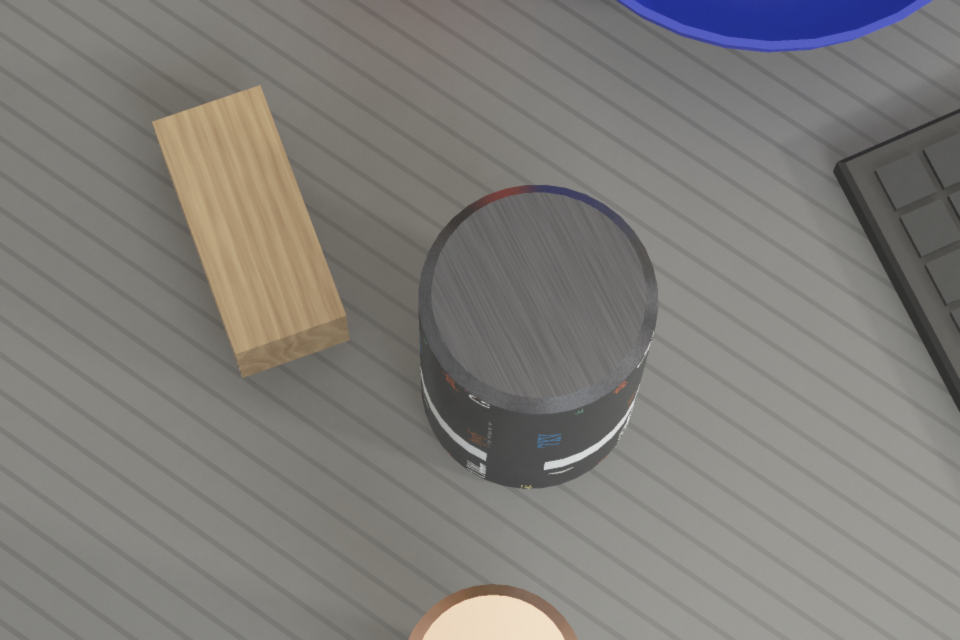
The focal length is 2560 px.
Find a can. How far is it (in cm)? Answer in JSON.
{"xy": [534, 334], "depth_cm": 78.0}
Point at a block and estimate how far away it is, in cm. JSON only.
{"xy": [252, 231], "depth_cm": 87.3}
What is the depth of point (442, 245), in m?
0.789
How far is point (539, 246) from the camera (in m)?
0.788
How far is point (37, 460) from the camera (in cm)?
88.0
